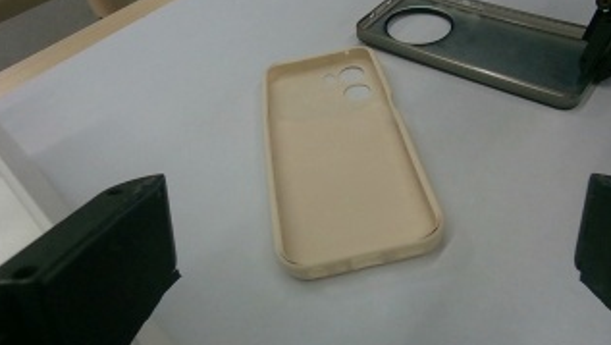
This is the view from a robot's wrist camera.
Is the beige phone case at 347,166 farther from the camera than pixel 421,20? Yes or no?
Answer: no
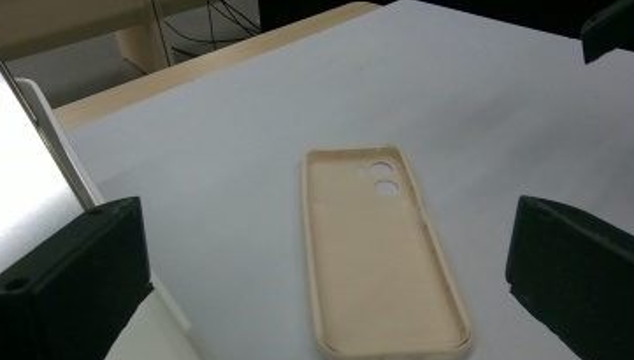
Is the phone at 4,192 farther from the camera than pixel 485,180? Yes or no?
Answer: no
